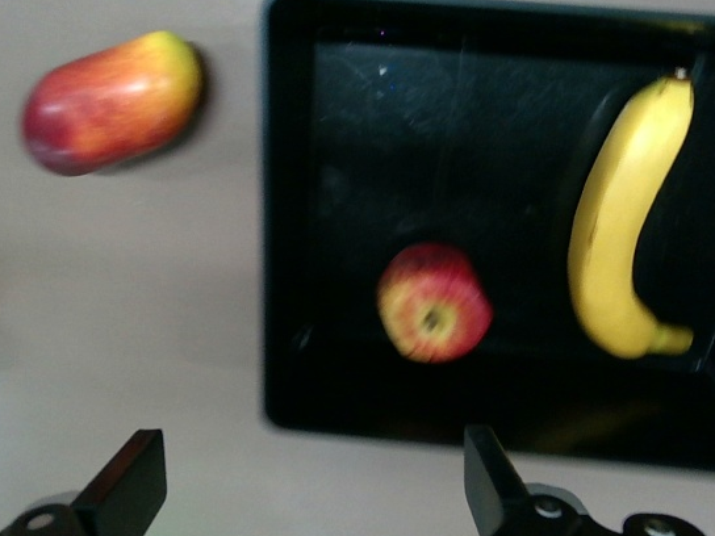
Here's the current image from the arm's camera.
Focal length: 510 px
Quick check: width of the apple located at x=434, y=301? No need to be exact.
Something like 6 cm.
How far off is the box located at x=451, y=122 from the banana located at x=622, y=234? No need to be exact.
Best guess: 13 cm.
Depth estimate for the banana located at x=622, y=234, please. No need to be exact.
It's about 31 cm away.
